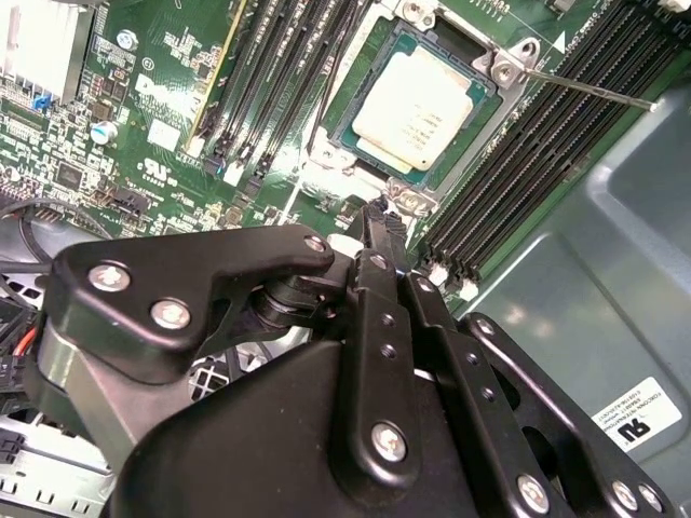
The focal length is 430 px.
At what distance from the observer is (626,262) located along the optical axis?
16.8cm

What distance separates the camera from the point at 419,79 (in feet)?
0.588

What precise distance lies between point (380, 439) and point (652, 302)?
0.450 ft

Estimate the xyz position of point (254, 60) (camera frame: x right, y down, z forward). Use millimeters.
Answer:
(-38, -83, 181)

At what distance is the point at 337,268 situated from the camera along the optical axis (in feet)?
0.397

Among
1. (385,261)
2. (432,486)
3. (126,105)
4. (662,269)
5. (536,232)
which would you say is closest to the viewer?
(432,486)

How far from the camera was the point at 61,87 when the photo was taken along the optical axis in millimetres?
184

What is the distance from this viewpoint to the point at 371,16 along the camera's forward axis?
6.78 inches

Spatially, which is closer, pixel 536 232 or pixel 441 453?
pixel 441 453

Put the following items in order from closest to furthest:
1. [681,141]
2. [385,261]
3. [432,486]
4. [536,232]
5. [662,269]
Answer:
[432,486], [385,261], [662,269], [681,141], [536,232]

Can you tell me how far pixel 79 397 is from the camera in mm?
68

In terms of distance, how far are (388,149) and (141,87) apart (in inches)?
4.51

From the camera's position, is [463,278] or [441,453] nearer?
[441,453]

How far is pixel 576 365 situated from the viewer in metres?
0.168

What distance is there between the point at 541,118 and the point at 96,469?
0.917 feet

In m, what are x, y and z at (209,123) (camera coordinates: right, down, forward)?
(-0.060, -0.060, 0.190)

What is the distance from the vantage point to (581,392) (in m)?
0.160

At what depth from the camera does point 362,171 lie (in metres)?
0.204

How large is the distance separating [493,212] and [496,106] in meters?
0.053

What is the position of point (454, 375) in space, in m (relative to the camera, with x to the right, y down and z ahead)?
(0.023, 0.024, 0.088)

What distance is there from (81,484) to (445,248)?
0.230 metres

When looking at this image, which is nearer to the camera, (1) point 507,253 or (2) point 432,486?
(2) point 432,486
